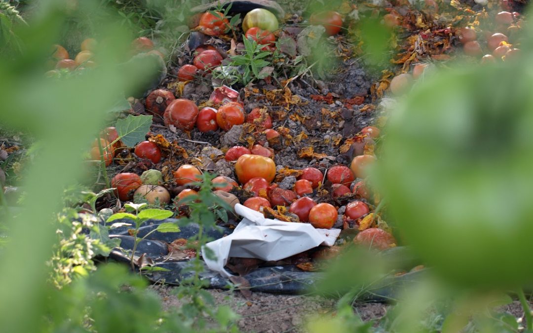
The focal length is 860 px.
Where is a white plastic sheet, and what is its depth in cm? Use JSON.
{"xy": [265, 239], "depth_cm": 140.9}
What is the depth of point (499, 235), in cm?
63.4
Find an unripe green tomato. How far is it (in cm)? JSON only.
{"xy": [260, 20], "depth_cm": 213.7}
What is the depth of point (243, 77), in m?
1.99
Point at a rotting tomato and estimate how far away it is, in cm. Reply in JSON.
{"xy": [254, 167], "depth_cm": 164.7}
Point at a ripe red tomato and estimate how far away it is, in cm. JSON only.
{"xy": [374, 239], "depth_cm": 138.5}
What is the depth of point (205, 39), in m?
2.19
